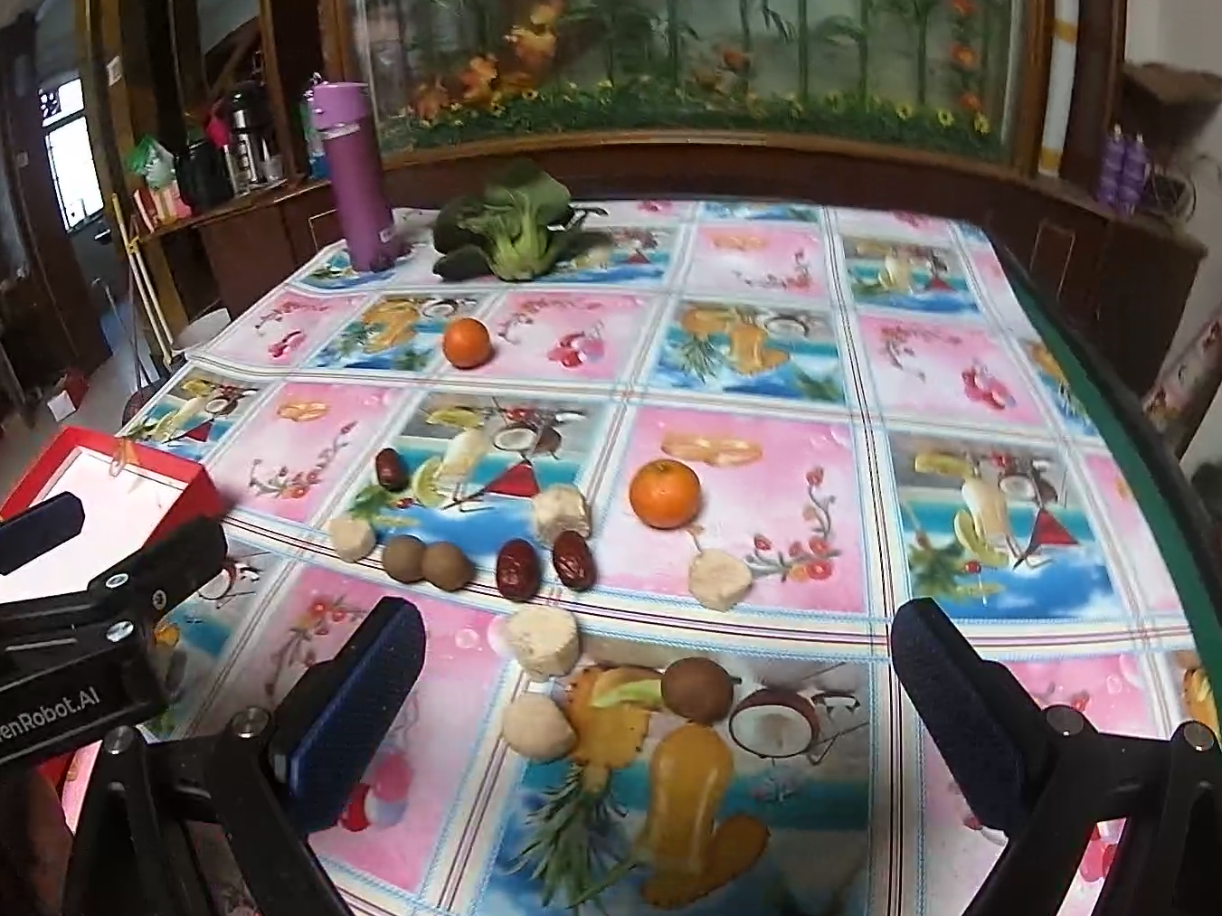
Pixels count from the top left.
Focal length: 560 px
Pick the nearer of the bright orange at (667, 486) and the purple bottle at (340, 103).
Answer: the bright orange
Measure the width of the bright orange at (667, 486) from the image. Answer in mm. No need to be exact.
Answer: 32 mm
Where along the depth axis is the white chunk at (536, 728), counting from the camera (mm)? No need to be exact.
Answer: 168 mm
